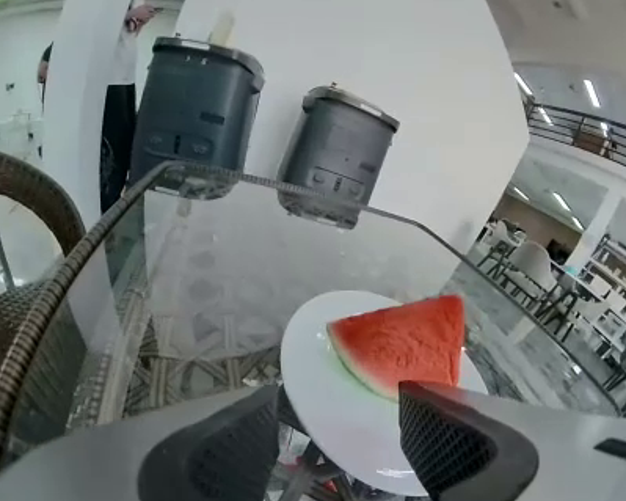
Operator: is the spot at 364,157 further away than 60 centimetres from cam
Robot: Yes.
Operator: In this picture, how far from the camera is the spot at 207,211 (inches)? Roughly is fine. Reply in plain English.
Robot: The spot at 207,211 sits 11 inches from the camera.
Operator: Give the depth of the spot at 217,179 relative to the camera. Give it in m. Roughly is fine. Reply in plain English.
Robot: Seen from the camera, the spot at 217,179 lies at a depth of 0.38 metres.
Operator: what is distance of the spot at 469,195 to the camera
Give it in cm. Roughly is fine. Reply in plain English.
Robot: In camera coordinates, the spot at 469,195 has a depth of 257 centimetres.
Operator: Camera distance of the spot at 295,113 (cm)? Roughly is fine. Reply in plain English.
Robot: Relative to the camera, the spot at 295,113 sits at a depth of 174 centimetres.
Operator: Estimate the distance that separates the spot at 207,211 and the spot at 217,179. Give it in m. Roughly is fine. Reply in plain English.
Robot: The 3D distance between the spot at 207,211 and the spot at 217,179 comes to 0.13 metres.
